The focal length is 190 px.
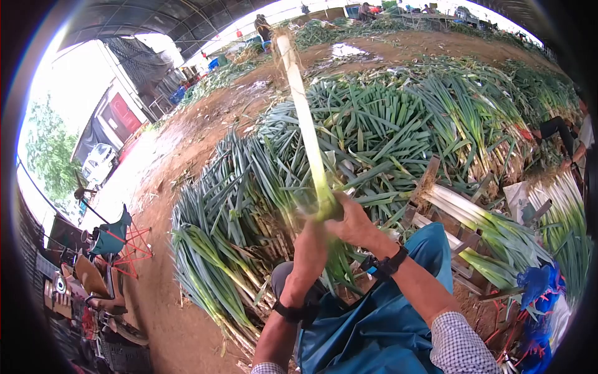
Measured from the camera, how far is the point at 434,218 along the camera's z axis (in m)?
0.842

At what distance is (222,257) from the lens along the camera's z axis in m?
0.859

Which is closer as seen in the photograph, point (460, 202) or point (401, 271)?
point (401, 271)

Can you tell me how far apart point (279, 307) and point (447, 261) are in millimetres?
420

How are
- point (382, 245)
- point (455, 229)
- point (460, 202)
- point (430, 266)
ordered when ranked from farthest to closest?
point (455, 229), point (460, 202), point (430, 266), point (382, 245)

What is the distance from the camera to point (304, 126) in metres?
0.328

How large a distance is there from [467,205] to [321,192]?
728mm

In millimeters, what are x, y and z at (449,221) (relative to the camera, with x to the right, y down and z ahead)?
(759, 153, 817)

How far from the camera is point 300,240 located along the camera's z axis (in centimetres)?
37.6

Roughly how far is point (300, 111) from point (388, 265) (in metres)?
0.328

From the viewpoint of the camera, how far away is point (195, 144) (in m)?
2.122

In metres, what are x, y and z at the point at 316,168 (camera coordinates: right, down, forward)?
(0.016, -0.047, 0.360)

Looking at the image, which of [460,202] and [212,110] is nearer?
[460,202]

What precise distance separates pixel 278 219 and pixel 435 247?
828 mm

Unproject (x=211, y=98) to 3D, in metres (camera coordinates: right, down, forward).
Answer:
(-1.927, -1.881, 3.143)

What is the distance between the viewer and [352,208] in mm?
356

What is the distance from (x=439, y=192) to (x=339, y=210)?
58.8 centimetres

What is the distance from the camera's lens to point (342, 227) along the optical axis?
355 millimetres

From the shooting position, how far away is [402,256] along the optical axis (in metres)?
0.318

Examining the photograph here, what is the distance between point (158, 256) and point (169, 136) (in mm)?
2636

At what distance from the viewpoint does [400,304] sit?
0.385 metres

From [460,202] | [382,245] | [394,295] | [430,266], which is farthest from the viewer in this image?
[460,202]

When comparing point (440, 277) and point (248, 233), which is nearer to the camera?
point (440, 277)
